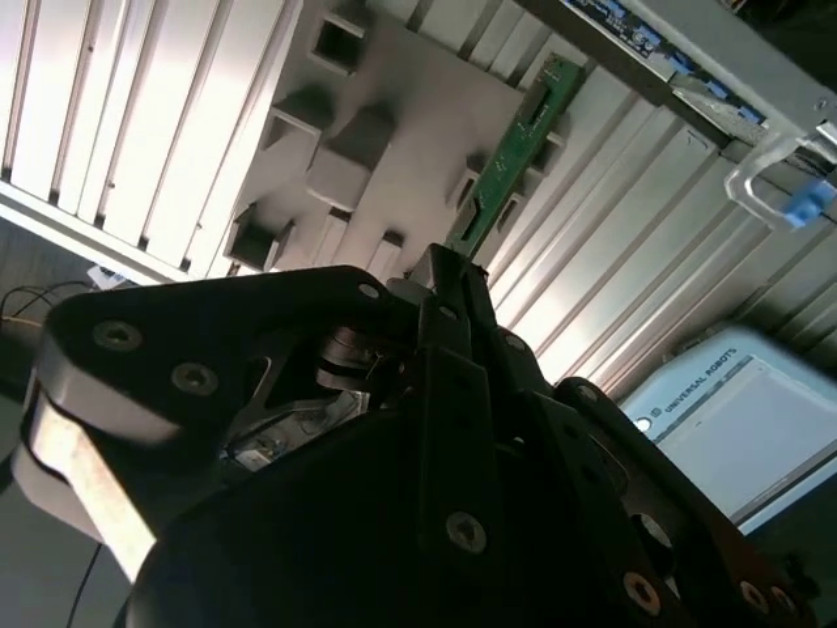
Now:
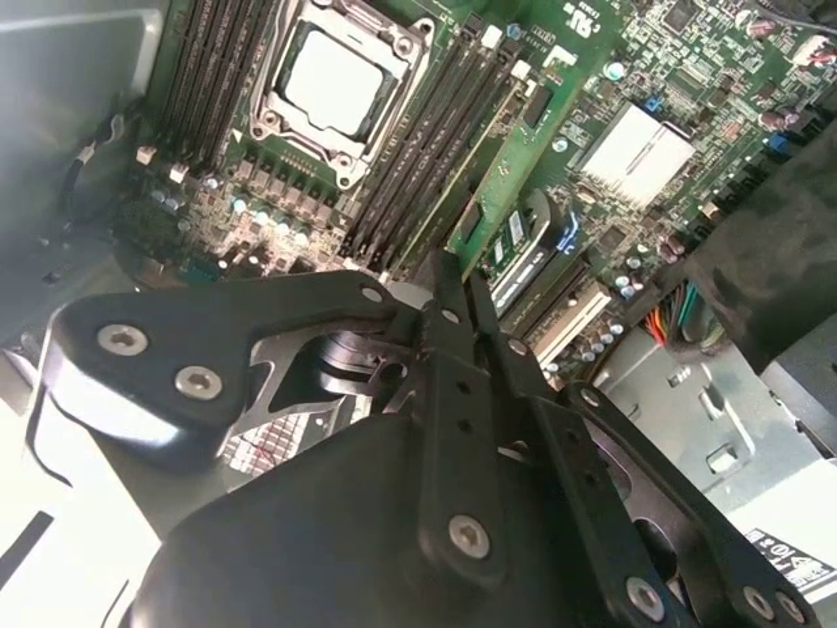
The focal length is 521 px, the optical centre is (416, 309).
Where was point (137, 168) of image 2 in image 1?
out of view
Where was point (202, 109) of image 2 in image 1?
out of view
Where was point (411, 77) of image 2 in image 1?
out of view
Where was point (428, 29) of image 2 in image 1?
out of view
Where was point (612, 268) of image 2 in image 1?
out of view
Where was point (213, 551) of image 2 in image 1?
on the gripper
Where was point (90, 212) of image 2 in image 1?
out of view
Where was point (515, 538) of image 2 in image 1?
on the gripper
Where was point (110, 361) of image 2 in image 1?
on the gripper
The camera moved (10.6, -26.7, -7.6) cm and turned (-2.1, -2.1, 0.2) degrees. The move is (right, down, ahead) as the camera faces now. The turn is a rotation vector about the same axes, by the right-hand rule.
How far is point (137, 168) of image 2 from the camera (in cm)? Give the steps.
Same point in image 1: out of view, so can't triangulate
Estimated depth ~ 31.4 cm
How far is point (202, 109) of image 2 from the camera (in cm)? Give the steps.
Same point in image 1: out of view, so can't triangulate
Estimated depth ~ 29.0 cm
